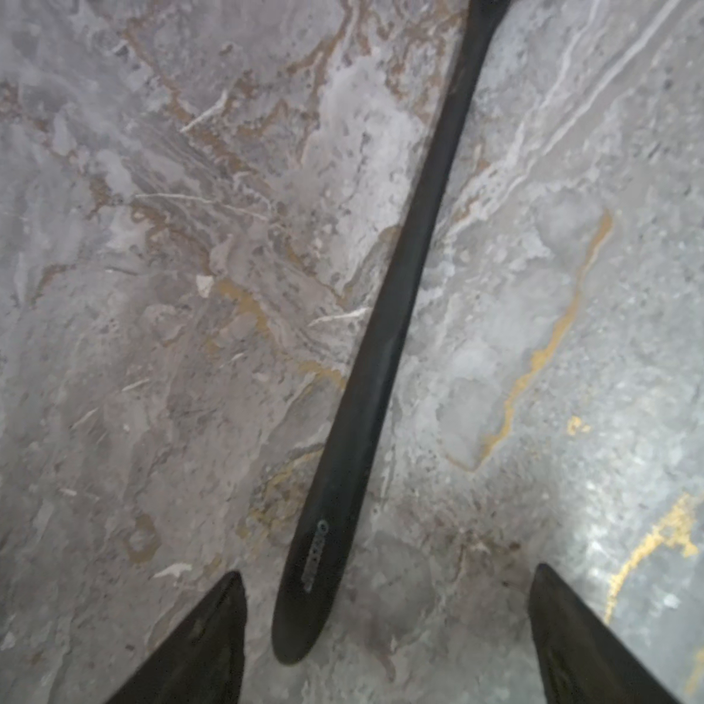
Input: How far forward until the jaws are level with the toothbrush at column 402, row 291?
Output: about 0.033 m
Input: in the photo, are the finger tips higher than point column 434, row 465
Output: no
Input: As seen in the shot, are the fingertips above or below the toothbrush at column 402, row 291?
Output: below
